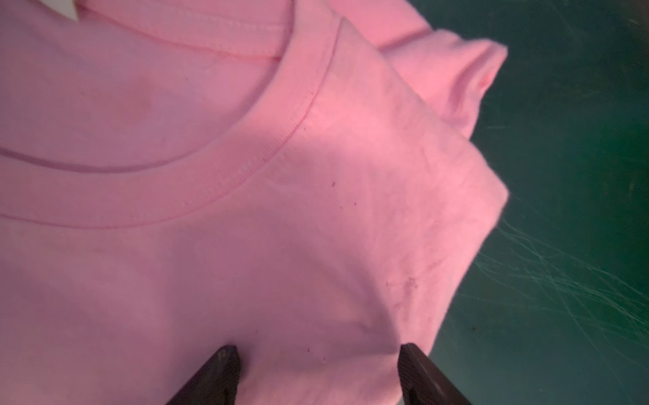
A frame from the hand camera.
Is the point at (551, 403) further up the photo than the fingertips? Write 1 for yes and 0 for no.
0

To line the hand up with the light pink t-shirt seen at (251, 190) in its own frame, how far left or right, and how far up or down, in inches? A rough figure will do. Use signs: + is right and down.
-1, -2

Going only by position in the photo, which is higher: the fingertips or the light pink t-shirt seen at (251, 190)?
the light pink t-shirt seen at (251, 190)

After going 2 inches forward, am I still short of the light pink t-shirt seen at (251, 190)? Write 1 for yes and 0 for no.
0

